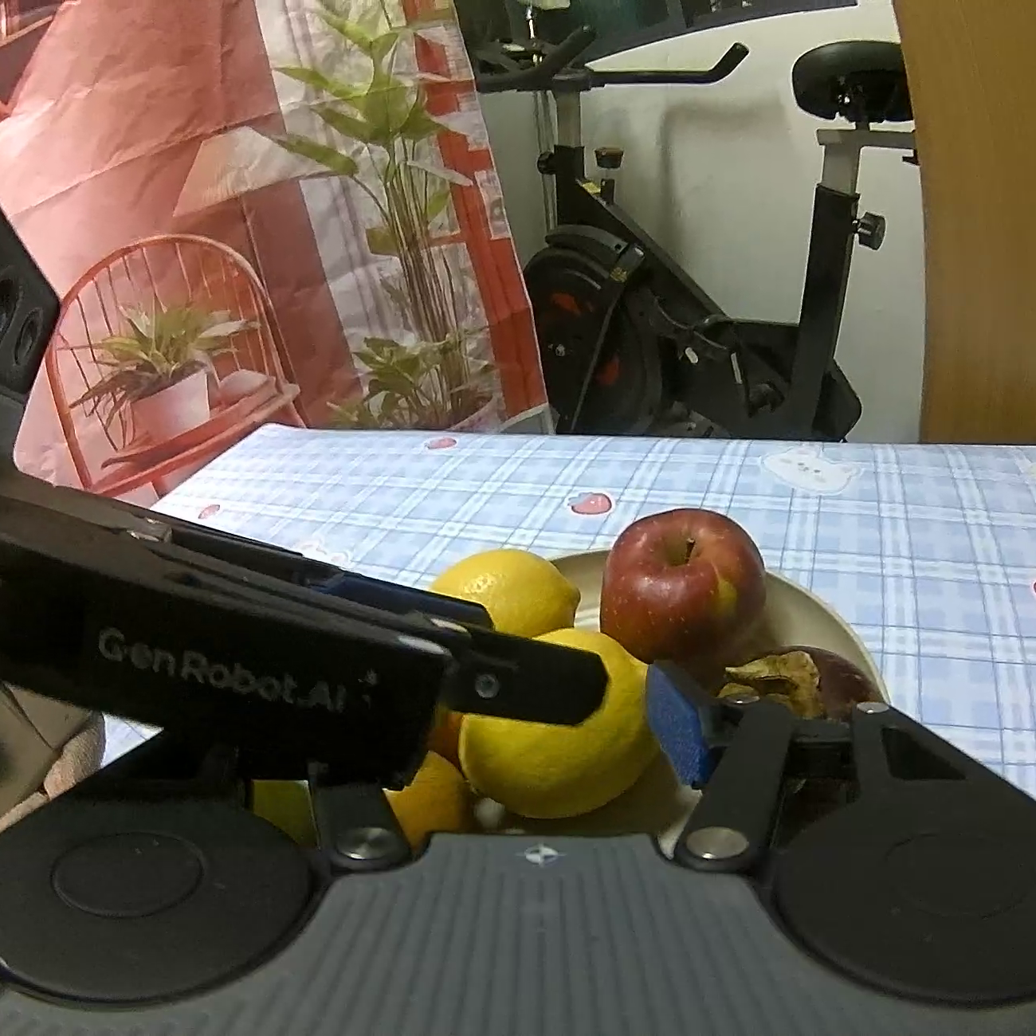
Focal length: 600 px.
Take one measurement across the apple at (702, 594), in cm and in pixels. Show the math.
Actual size: about 5.7 cm
Opposite edges: (605, 564), (761, 612)
Size in pixels = sqrt((761 - 605)^2 + (612 - 564)^2) = 163 px
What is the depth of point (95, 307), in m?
0.69
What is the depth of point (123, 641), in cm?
6.1
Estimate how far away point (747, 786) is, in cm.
6.8
